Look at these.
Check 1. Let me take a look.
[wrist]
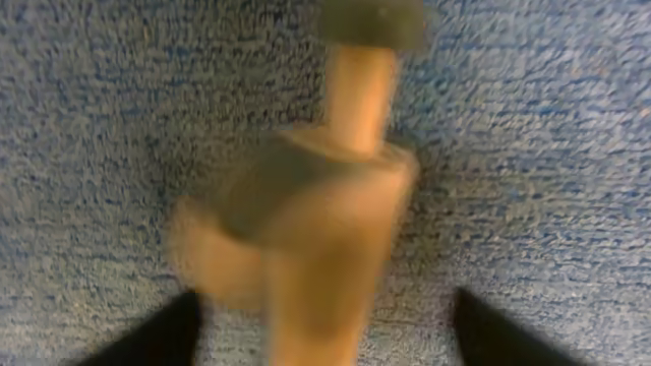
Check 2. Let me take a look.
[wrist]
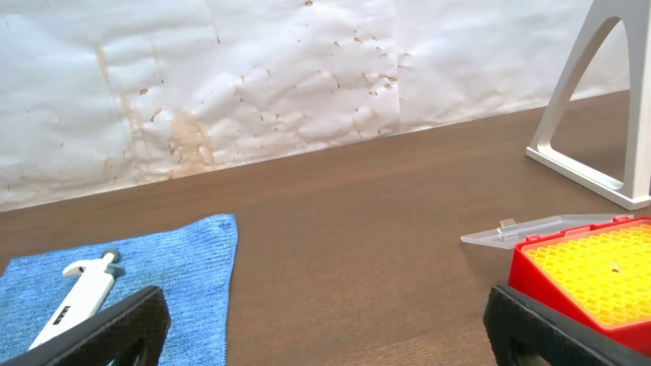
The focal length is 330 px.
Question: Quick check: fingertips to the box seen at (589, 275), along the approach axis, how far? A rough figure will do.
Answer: around 120 millimeters

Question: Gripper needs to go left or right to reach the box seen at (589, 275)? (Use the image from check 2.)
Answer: right

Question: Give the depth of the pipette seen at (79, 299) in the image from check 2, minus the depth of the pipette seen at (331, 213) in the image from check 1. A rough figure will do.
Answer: 246 millimeters

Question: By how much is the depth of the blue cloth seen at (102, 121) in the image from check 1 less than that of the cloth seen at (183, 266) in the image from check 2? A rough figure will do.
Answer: 288 millimeters

